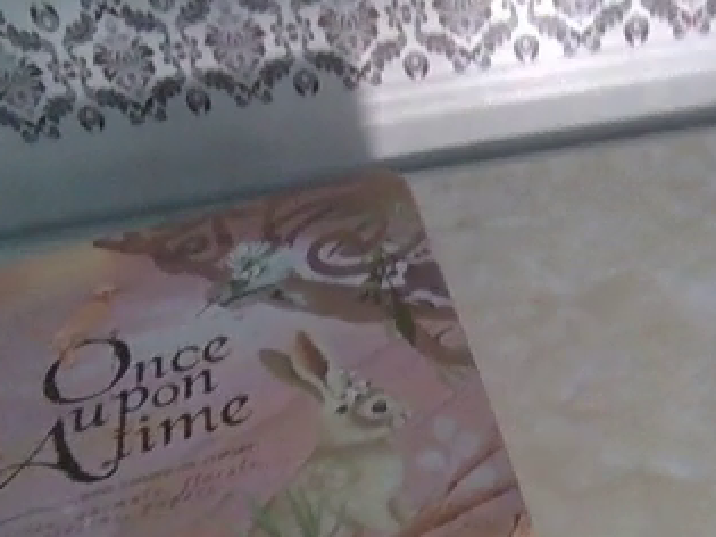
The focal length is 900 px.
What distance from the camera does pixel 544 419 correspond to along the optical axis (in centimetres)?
33.2

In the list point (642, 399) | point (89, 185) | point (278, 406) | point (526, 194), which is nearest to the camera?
point (278, 406)

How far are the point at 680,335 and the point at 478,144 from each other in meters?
0.20

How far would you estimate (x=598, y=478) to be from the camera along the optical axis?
0.30 meters

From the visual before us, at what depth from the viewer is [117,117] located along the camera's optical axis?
0.52m

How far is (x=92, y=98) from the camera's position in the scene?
0.52 metres

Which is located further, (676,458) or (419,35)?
(419,35)

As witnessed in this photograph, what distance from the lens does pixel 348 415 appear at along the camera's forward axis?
0.24 metres

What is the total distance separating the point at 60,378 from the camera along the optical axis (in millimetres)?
279

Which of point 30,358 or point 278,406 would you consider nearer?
point 278,406

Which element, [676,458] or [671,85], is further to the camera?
[671,85]

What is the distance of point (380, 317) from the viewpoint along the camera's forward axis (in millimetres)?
265

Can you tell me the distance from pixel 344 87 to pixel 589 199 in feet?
0.50

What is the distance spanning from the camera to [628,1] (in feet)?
1.54

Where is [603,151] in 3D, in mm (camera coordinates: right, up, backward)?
(130, 62, -470)

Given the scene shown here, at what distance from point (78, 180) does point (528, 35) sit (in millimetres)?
265

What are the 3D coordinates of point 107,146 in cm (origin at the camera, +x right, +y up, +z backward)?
(-13.6, 6.5, -53.1)

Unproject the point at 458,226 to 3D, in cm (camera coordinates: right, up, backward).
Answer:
(5.0, 2.0, -44.4)

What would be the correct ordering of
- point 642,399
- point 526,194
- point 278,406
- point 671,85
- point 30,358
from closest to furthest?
point 278,406 → point 30,358 → point 642,399 → point 526,194 → point 671,85

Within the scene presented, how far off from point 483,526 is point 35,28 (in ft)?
1.29

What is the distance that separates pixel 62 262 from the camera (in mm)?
327

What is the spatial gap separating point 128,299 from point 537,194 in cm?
22.7

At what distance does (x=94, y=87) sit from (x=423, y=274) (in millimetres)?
298
